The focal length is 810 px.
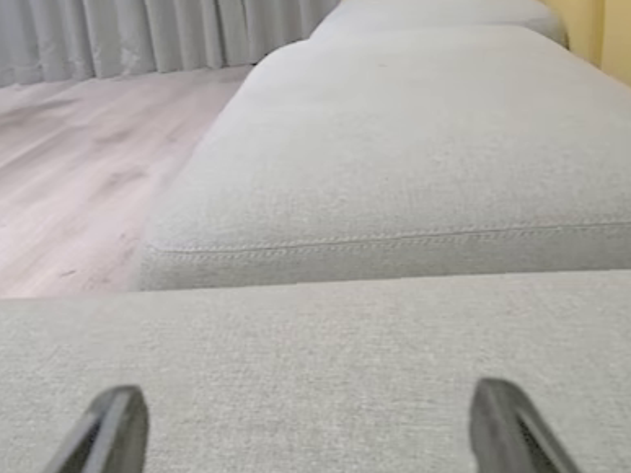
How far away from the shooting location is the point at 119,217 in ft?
6.209

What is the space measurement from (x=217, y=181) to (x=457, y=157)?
0.221 m

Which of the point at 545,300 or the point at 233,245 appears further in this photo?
the point at 233,245

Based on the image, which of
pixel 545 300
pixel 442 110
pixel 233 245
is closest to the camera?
pixel 545 300

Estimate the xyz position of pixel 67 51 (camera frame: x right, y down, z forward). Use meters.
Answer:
(-1.177, -0.867, 3.927)

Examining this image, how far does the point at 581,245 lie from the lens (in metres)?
0.648

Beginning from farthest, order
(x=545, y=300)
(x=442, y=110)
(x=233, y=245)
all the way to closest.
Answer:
(x=442, y=110) > (x=233, y=245) > (x=545, y=300)

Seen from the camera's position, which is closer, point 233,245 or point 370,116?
point 233,245

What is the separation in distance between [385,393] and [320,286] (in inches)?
5.90

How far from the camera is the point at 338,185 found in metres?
0.715

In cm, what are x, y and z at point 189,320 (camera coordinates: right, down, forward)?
(-6.7, 4.5, 42.5)

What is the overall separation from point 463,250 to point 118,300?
296 mm

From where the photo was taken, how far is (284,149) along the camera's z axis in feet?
2.688

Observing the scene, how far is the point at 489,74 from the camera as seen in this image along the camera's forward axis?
1070 millimetres

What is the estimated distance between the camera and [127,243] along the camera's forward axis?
67.24 inches

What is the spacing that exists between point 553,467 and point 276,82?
1138mm

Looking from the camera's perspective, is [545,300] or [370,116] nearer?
[545,300]

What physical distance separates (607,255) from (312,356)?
1.200ft

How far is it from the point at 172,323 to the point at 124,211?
1536 mm

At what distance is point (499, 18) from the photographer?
1810 mm

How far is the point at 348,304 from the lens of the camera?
16.94 inches

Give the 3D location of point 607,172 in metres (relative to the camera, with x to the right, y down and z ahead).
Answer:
(0.247, -0.053, 0.699)

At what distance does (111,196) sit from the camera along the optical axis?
2.053m
